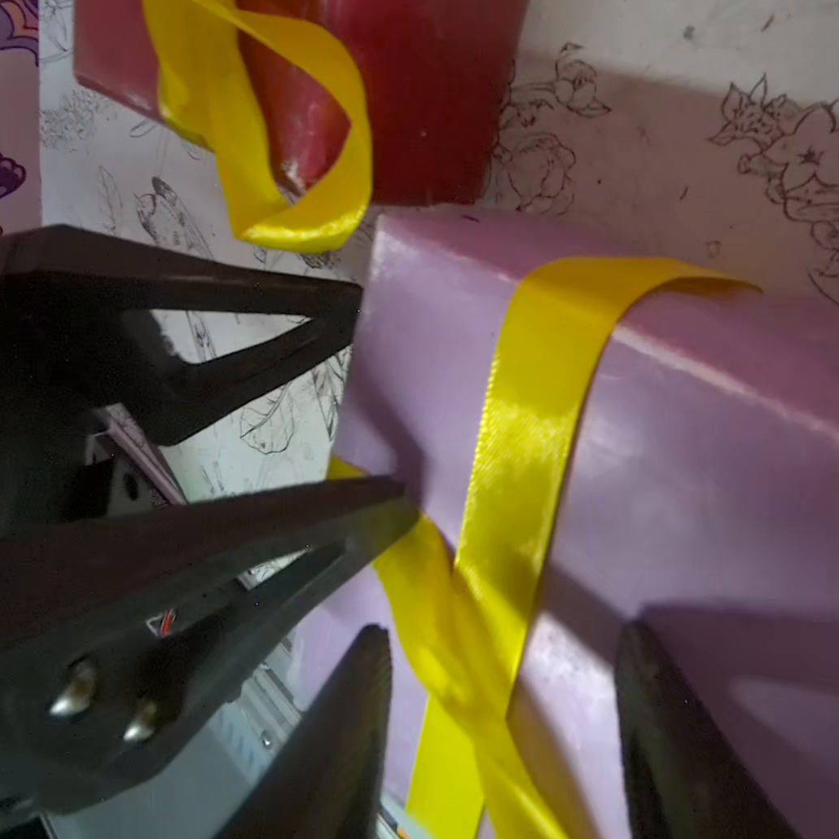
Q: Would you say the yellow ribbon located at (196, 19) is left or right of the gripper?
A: Left.
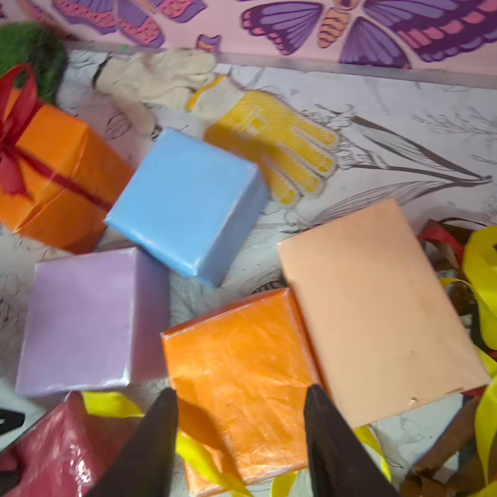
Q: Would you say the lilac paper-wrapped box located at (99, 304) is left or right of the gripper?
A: Left.
